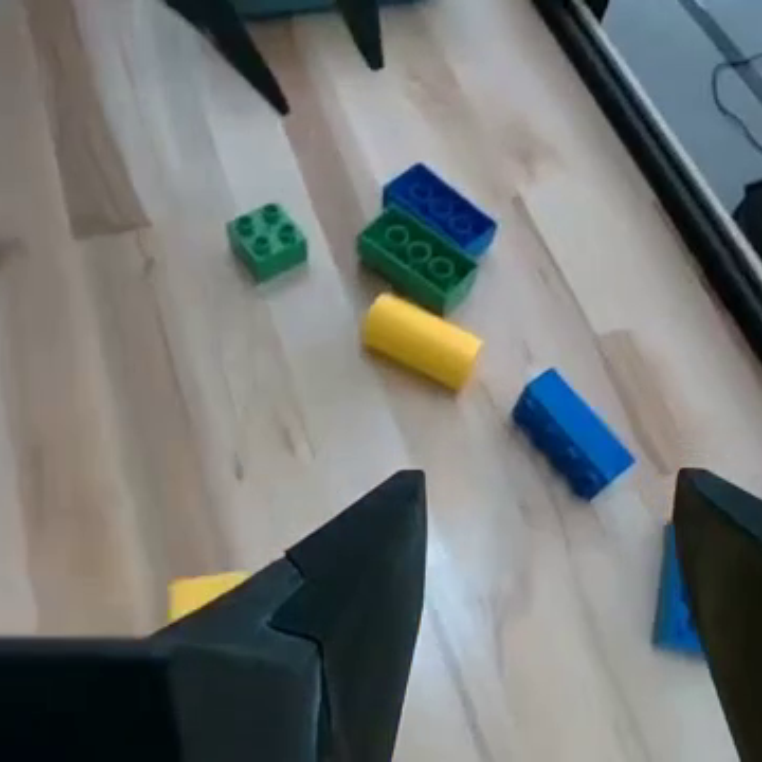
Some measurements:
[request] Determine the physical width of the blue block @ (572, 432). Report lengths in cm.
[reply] 3.6 cm.
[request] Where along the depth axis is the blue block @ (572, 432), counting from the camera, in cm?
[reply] 34.2 cm.
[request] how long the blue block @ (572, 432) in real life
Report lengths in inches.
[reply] 2.5 in.
